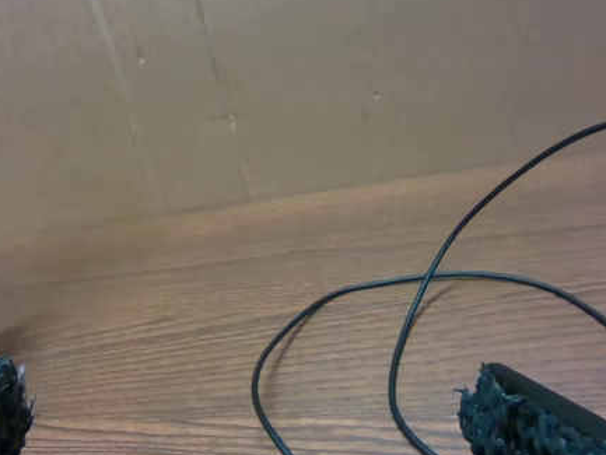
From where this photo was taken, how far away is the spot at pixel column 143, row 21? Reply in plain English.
It's roughly 55.5 cm from the lens.
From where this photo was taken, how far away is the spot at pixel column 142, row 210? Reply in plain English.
It's roughly 68.1 cm from the lens.
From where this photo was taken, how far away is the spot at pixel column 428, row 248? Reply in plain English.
It's roughly 46.4 cm from the lens.
